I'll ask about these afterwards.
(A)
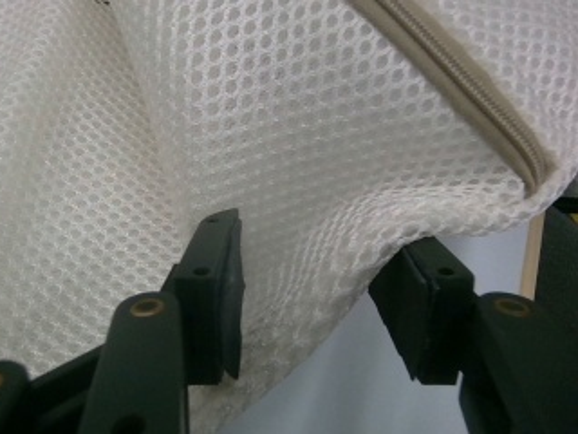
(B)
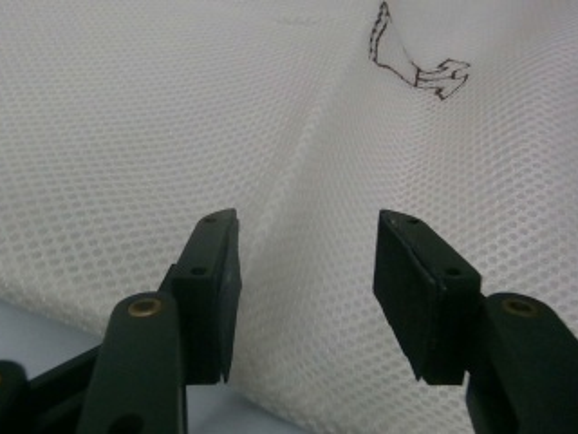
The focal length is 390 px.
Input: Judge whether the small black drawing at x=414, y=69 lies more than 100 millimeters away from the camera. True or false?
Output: true
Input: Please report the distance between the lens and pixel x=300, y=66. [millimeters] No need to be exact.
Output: 218 millimeters
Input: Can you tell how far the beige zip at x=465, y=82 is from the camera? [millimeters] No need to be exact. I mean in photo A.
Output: 93 millimeters
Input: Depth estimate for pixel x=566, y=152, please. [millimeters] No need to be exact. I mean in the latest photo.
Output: 173 millimeters
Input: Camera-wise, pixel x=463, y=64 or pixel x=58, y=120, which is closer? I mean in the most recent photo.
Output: pixel x=58, y=120
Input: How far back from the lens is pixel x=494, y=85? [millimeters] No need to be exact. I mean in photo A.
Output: 94 millimeters
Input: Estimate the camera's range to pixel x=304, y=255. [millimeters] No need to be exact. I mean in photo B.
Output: 157 millimeters
